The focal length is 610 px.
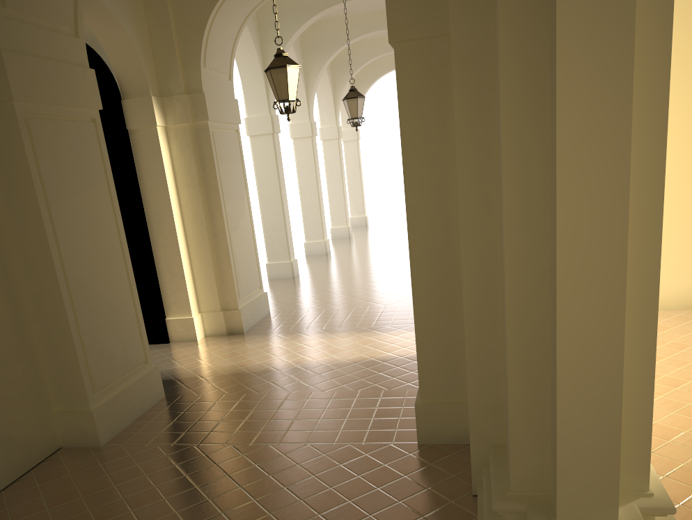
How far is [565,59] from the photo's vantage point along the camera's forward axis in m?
3.11

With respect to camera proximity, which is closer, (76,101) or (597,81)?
(597,81)

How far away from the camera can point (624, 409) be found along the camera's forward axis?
12.0 ft

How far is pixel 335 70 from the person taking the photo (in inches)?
891

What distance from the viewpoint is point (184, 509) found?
501cm

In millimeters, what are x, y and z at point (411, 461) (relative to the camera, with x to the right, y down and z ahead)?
(611, 1854, 5437)

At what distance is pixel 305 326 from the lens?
10864mm

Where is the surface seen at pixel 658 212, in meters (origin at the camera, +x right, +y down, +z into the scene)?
(1.73, -0.26, 3.45)

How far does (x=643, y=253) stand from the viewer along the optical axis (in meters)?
3.50

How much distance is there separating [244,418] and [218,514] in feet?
6.78

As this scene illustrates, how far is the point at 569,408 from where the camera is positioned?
337cm

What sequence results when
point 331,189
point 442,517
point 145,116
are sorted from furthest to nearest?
point 331,189 → point 145,116 → point 442,517

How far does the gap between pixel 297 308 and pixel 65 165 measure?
6.37 meters

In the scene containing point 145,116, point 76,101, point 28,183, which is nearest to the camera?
point 28,183

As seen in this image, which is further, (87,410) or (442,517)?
(87,410)

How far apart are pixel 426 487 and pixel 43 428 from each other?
4.21 metres

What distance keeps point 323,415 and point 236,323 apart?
4504 mm

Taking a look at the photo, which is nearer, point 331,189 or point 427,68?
point 427,68

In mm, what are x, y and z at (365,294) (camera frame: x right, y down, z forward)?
(408, 735, 13035)

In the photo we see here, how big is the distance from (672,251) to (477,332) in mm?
6222

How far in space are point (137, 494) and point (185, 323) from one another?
5436 millimetres

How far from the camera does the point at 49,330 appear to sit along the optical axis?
643 centimetres

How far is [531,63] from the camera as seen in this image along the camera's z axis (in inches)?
136
